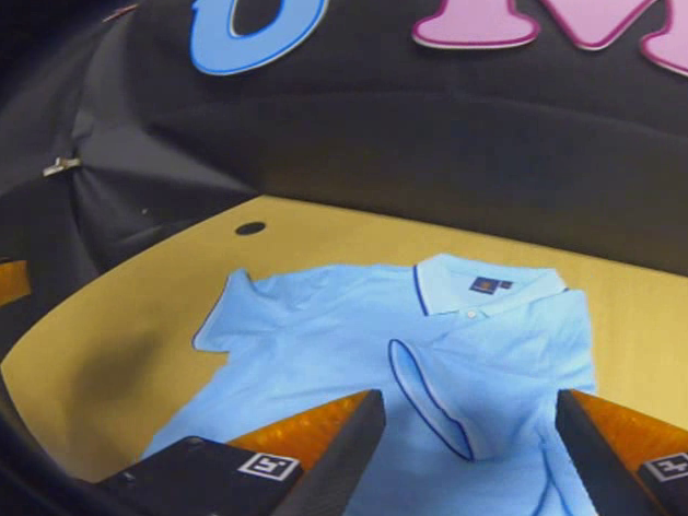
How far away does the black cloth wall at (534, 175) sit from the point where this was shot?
330 mm
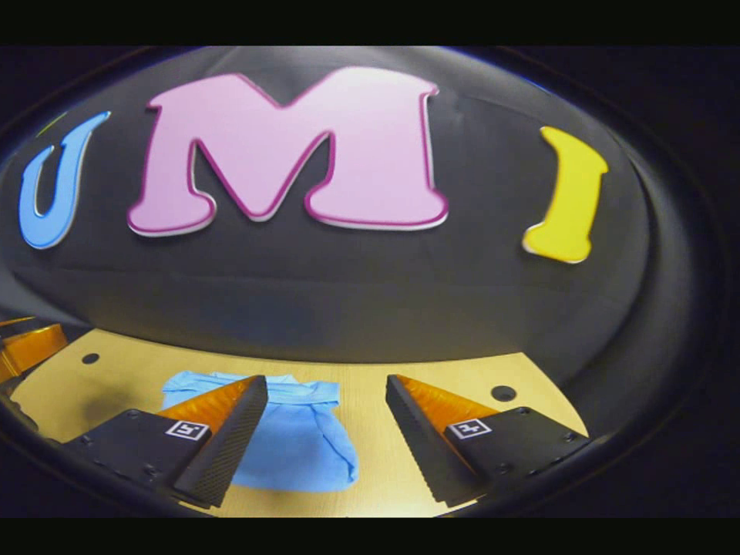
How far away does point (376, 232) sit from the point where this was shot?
260 mm
